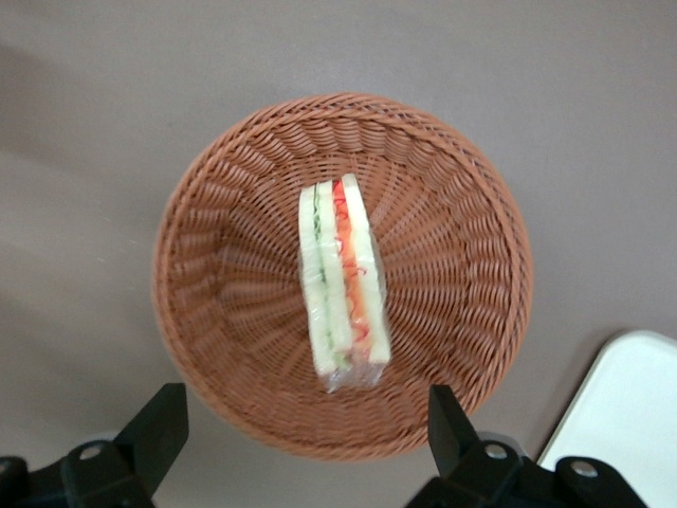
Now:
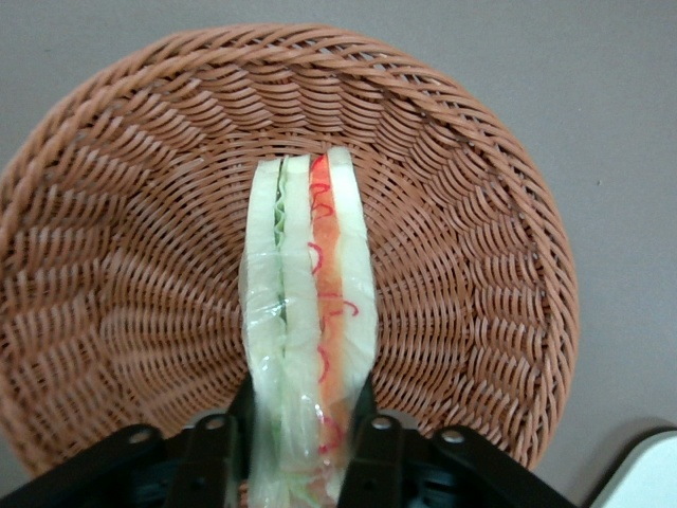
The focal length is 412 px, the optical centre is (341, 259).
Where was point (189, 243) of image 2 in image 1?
[272, 236]
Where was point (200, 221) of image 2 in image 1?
[277, 220]
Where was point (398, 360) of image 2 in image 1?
[418, 299]
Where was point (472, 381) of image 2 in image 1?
[472, 308]
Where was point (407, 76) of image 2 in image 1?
[399, 115]
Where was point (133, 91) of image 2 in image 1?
[236, 147]
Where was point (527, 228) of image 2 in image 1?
[488, 200]
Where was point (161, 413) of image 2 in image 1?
[263, 352]
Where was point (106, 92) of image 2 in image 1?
[222, 150]
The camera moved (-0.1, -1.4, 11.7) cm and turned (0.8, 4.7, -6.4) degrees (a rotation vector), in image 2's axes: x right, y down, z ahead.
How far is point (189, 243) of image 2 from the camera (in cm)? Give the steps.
Match in image 1: (272, 236)
Lens distortion: small
With the camera's turn undone = (272, 236) rotated by (-0.8, -4.7, 6.4) degrees = (240, 232)
Disparity in x = 240 - 189 = 51 px
Pixels from centre = 240 - 341 = -101 px
Depth = (focal length * move right - pixels from centre * move ahead) / disparity = (412 * (-0.1) - (-101) * 11.7) / 51 = (-41.2 - (-1181.7)) / 51 = 1140.5 / 51 = 22.4 cm
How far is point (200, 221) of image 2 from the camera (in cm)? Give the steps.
Match in image 1: (277, 220)
Lens distortion: small
With the camera's turn undone = (277, 220) rotated by (-0.8, -4.7, 6.4) degrees = (247, 216)
Disparity in x = 247 - 200 = 47 px
Pixels from centre = 247 - 341 = -94 px
Depth = (focal length * move right - pixels from centre * move ahead) / disparity = (412 * (-0.1) - (-94) * 11.7) / 47 = (-41.2 - (-1099.8)) / 47 = 1058.6 / 47 = 22.5 cm
